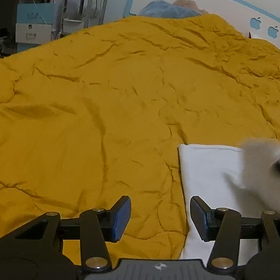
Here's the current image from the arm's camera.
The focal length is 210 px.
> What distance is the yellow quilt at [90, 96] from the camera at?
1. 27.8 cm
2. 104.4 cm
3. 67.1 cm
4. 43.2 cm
4
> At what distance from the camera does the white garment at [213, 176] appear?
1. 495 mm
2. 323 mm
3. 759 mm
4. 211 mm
2
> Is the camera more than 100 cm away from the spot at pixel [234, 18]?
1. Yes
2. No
1
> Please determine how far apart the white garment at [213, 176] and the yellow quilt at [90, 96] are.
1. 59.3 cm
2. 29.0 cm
2
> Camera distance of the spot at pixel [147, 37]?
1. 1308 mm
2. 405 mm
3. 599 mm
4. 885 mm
4
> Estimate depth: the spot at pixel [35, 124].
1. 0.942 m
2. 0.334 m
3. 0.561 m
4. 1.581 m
2
